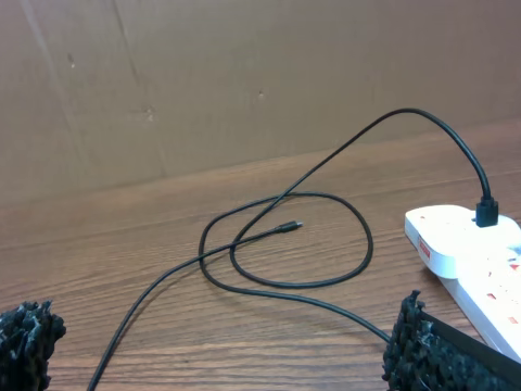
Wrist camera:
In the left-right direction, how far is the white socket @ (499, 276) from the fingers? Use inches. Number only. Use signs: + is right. +8
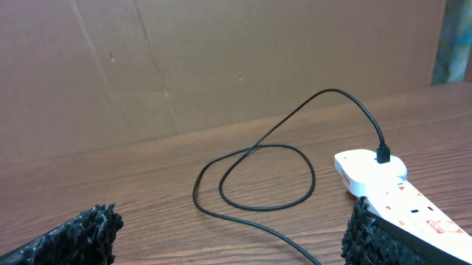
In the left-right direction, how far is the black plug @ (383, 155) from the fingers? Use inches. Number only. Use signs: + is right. +7
